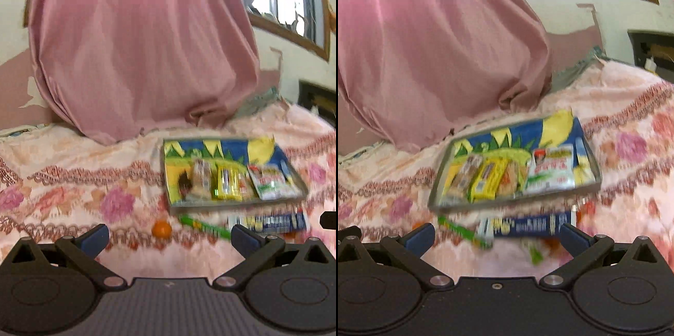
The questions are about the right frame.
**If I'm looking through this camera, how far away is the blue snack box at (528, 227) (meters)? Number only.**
0.297

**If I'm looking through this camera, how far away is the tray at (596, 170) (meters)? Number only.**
0.339

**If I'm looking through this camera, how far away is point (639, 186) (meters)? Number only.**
0.304

